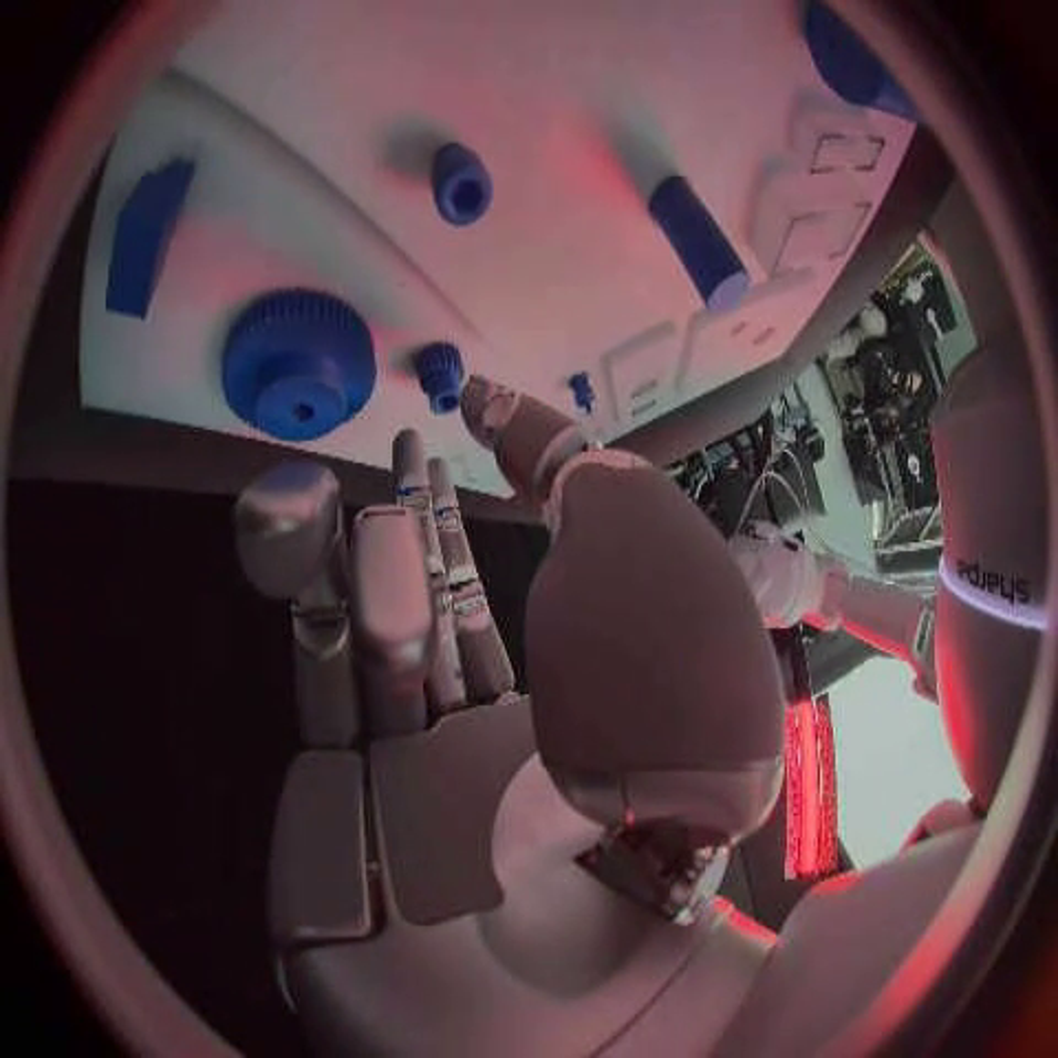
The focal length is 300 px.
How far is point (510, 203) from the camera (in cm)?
7.5
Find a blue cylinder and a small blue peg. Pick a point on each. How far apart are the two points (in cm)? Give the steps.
Blue cylinder: at (697, 236), depth ~ 6.6 cm
Small blue peg: at (441, 375), depth ~ 12.4 cm
Gap in the image plane ~ 9.2 cm
Depth gap = 12.4 - 6.6 = 5.8 cm
Total distance = sqrt(gap in the image plane**2 + depth gap**2) = sqrt(9.2**2 + 5.8**2) = 10.9 cm
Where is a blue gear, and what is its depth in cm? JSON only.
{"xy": [298, 362], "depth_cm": 7.6}
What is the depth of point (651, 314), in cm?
14.8
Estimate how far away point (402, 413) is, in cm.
15.9
